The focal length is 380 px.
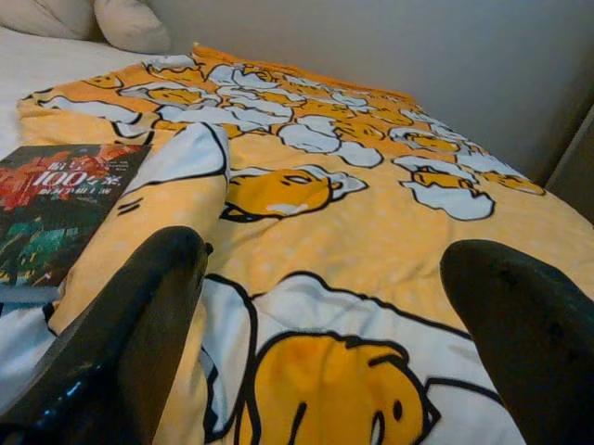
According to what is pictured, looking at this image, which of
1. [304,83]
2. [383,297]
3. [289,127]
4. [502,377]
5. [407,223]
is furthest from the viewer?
[304,83]

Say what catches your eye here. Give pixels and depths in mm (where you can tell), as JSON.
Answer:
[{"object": "wall", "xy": [390, 38]}, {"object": "book", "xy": [56, 198], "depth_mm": 309}]

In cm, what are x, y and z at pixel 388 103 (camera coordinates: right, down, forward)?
(27.5, -34.2, 111.7)

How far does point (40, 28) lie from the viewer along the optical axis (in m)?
1.08

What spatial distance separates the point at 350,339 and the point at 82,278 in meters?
0.18

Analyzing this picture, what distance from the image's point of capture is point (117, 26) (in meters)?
1.10

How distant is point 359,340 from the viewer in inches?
10.48

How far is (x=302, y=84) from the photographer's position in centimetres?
110.9

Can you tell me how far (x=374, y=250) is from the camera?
356 mm

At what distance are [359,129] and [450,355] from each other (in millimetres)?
568

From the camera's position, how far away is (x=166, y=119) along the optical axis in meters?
0.60

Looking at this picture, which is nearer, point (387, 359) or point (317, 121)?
point (387, 359)

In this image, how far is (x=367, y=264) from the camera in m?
0.33

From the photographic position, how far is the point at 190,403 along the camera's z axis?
202mm

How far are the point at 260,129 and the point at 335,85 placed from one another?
68.0cm

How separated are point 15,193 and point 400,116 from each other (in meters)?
0.85

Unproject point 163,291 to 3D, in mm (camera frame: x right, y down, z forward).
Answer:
(-26, 14, 73)

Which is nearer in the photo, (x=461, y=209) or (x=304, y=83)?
(x=461, y=209)
